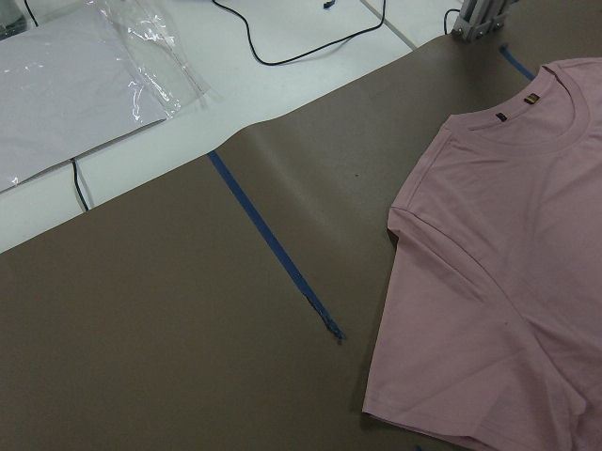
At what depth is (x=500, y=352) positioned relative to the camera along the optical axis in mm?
396

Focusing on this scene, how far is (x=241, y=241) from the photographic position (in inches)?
17.53

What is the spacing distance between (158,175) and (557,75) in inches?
21.21

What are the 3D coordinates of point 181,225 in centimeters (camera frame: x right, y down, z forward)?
(-12.4, -0.2, 45.2)

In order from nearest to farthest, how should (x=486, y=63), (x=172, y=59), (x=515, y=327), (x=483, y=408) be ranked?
1. (x=483, y=408)
2. (x=515, y=327)
3. (x=486, y=63)
4. (x=172, y=59)

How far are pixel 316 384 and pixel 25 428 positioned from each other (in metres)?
0.246

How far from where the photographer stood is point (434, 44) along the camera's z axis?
0.578 m

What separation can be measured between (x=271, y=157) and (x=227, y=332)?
0.657 ft

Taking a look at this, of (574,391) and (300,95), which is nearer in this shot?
(574,391)

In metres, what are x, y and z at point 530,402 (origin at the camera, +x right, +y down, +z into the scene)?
(0.198, 0.151, 0.376)

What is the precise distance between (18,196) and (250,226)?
35.3 cm

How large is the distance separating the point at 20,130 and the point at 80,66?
0.141 metres

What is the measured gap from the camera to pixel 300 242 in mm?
445

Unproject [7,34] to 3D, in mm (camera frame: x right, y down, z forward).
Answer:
(-484, -319, 714)

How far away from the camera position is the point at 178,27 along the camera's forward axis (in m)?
0.741

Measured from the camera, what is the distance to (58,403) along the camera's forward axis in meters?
0.373

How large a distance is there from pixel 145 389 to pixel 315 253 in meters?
0.198

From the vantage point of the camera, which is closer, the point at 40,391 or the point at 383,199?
the point at 40,391

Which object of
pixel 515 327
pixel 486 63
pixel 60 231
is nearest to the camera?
pixel 515 327

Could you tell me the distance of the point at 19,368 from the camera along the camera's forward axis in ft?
1.263

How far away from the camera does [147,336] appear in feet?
1.313

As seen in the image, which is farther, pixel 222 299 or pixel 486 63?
pixel 486 63

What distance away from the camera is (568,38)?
1.932 ft
